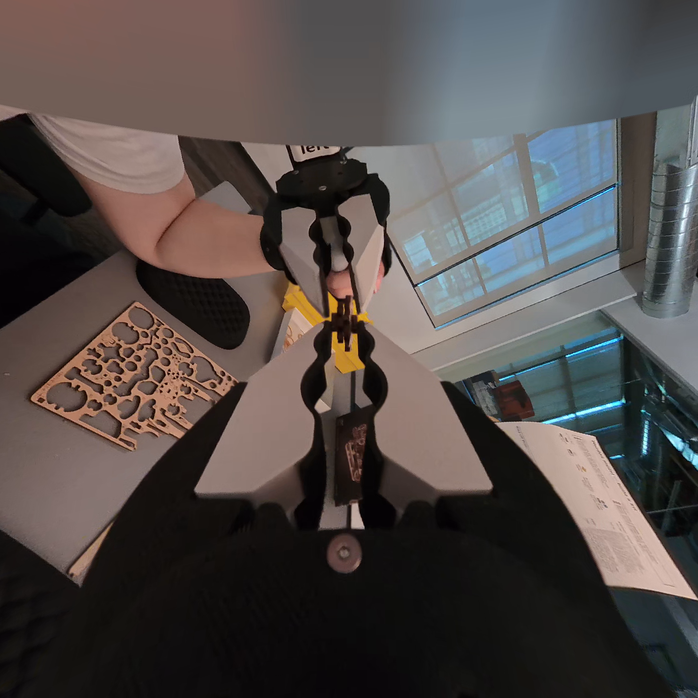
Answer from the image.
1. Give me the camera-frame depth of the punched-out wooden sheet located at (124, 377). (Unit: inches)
The depth of the punched-out wooden sheet located at (124, 377) is 13.0 inches.
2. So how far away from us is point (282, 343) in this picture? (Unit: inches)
From the lens, point (282, 343) is about 23.3 inches away.
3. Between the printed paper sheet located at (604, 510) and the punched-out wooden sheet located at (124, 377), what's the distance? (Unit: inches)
The straight-line distance between the printed paper sheet located at (604, 510) and the punched-out wooden sheet located at (124, 377) is 29.8 inches.
